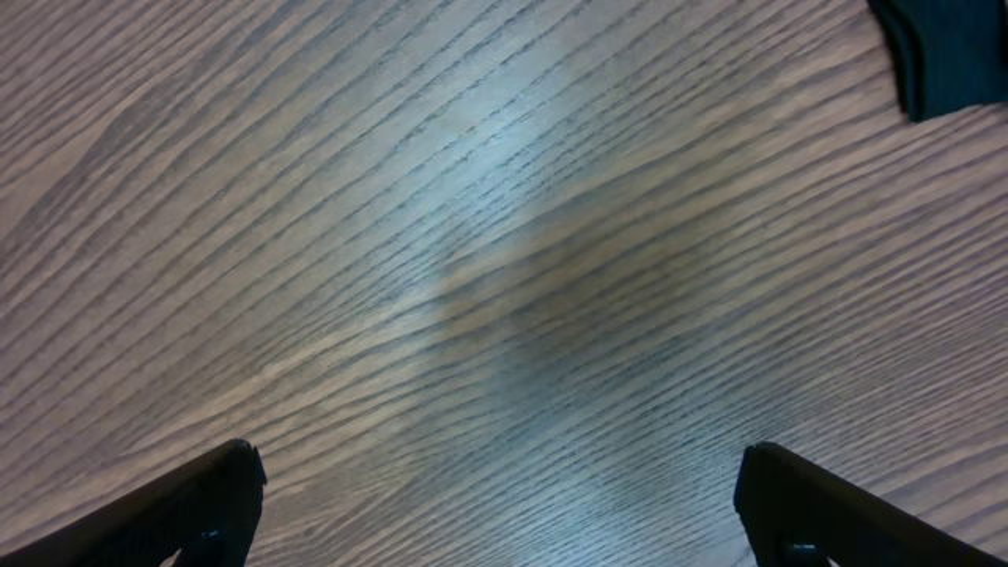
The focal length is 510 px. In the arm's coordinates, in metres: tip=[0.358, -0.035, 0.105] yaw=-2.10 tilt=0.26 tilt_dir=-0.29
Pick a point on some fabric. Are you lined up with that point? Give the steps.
Fabric: at (947, 41)
Where the gripper would land: (518, 319)
Gap right in the image ~ 0.143 m
Gap up in the image ~ 0.101 m
Image right, in the arm's axes = (cos(yaw), sin(yaw)) = (cos(-2.10), sin(-2.10)) = (-0.505, -0.863)
Image up, in the arm's axes = (-sin(yaw), cos(yaw)) = (0.863, -0.505)
Move = gap right * image right + gap up * image up = 0.143 * (-0.505, -0.863) + 0.101 * (0.863, -0.505) = (0.015, -0.174) m
Target = tip + move = (0.358, -0.035) + (0.015, -0.174) = (0.373, -0.209) m
Length of the move = sqrt(0.015**2 + (-0.174)**2) = 0.175 m
Lined up (within 0.02 m)? 0.175 >= 0.02, so no
